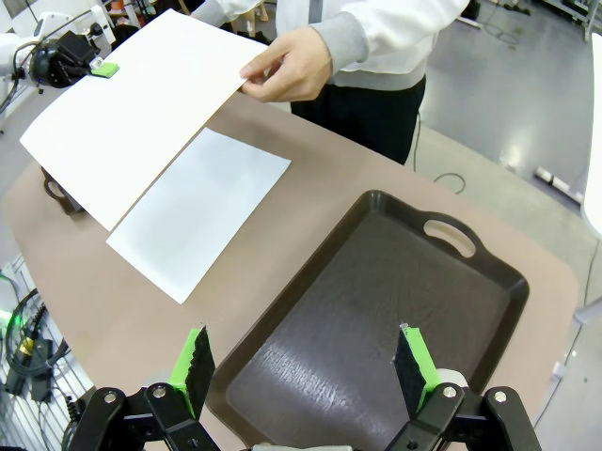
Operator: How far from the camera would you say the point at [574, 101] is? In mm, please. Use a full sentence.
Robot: Relative to the camera, the point at [574, 101] sits at a depth of 1617 millimetres.
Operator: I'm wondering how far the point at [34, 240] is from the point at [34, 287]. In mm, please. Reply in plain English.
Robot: Straight-line distance, the point at [34, 287] to the point at [34, 240]: 172 millimetres.
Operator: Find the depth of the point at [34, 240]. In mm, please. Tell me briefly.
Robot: The point at [34, 240] is at a depth of 563 millimetres.
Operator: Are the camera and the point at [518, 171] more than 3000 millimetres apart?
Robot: No
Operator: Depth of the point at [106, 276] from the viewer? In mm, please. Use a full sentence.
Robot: In camera coordinates, the point at [106, 276] has a depth of 497 millimetres.
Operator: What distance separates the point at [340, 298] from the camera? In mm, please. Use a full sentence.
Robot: The distance from the camera to the point at [340, 298] is 445 millimetres.
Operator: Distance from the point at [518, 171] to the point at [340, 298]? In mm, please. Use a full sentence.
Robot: The distance from the point at [340, 298] to the point at [518, 171] is 1565 millimetres.
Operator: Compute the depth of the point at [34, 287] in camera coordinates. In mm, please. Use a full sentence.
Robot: Judging by eye, the point at [34, 287] is 653 millimetres from the camera.
